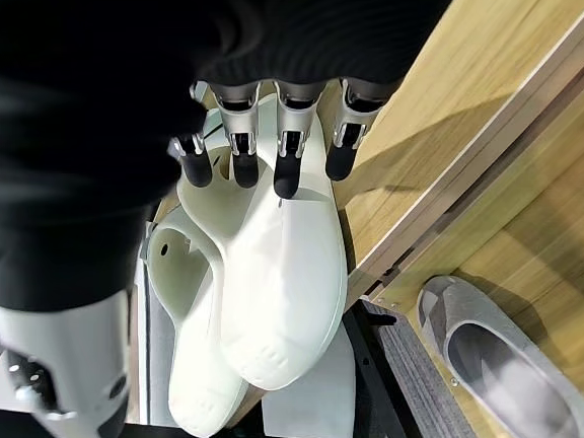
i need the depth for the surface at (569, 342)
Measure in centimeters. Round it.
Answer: 38 cm
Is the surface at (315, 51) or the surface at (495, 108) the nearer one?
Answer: the surface at (315, 51)
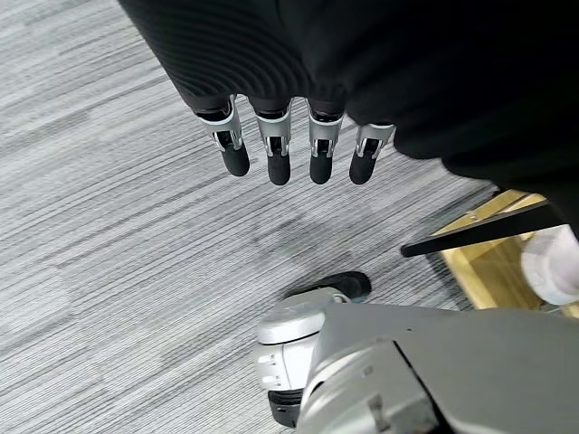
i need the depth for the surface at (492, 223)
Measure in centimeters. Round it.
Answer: 34 cm
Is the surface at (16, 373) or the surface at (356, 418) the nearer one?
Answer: the surface at (356, 418)
